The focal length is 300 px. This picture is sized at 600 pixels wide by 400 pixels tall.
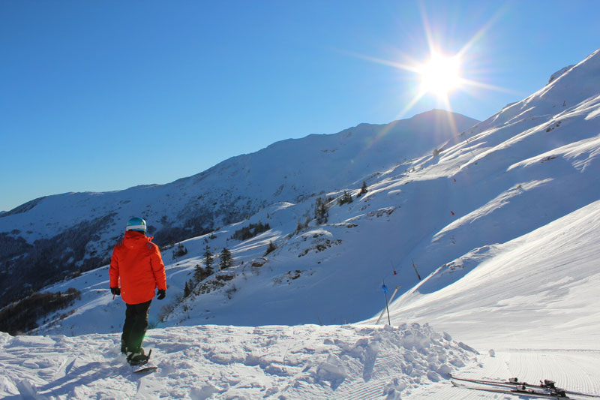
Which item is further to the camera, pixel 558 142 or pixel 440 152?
pixel 440 152

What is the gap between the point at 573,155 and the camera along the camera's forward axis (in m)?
17.1

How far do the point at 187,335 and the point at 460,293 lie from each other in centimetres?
805

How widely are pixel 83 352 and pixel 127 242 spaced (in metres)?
2.03

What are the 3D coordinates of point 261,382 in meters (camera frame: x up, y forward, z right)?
(-2.32, 3.77, -0.49)

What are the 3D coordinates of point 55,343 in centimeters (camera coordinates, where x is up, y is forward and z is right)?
(-258, 533, -441)

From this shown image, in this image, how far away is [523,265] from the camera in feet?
29.8

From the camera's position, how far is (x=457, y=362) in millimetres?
3990

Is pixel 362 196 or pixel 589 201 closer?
pixel 589 201

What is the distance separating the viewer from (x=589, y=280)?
6586 mm

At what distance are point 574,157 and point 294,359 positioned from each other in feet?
67.3

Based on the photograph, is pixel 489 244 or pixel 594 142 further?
pixel 594 142

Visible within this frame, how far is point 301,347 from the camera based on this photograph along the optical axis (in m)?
4.87

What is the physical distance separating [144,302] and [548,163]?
2268 centimetres

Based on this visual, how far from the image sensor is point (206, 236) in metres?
50.8

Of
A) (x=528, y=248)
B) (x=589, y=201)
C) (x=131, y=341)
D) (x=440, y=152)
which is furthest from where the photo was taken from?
(x=440, y=152)

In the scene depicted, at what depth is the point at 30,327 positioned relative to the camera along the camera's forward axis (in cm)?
2991

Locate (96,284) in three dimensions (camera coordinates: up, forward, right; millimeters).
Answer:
(-9870, 34469, -23714)

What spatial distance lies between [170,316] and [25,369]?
12831 mm

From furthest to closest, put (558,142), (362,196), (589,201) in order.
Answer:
1. (362,196)
2. (558,142)
3. (589,201)

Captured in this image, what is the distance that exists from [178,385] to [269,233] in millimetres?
35880

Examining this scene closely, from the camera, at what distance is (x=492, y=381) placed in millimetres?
3244

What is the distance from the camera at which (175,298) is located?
78.2ft
